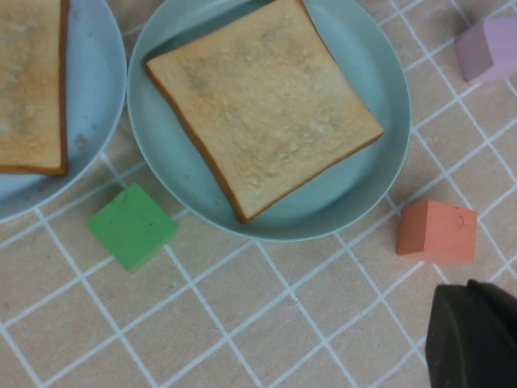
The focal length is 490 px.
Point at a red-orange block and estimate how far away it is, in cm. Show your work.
Position in the image: (437, 238)
Endpoints: (399, 227), (475, 239)
Size in pixels = sqrt((475 - 399)**2 + (239 - 227)**2) = 77 px
Physical size ~ 4.8 cm
Distance = focal length * physical size / size in pixels = 490 * 4.8 / 77 = 30.5 cm
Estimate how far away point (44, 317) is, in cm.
27.5
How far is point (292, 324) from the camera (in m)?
0.307
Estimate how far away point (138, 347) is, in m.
0.283
